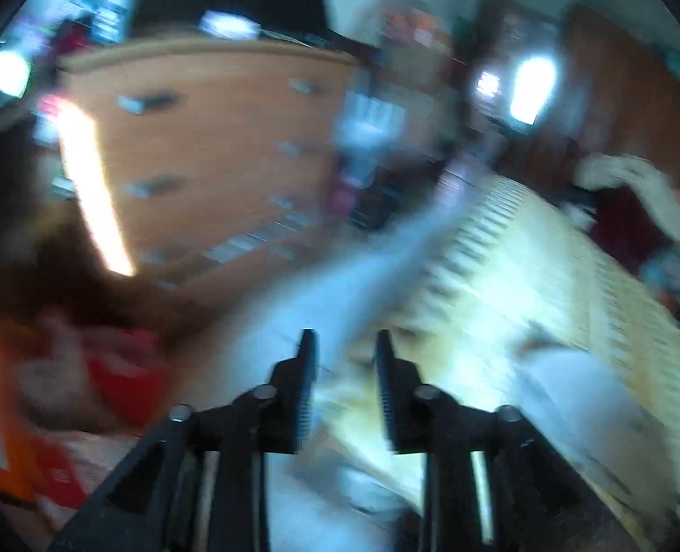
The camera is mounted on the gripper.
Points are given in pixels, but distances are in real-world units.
pixel (485, 61) ↔ pixel (466, 99) distance: 0.52 m.
lens-to-pixel (501, 91) distance: 1.69 m.
depth at pixel (466, 99): 1.80 m.
more distant of pixel (425, 149) / pixel (205, 169): Pixel (425, 149).
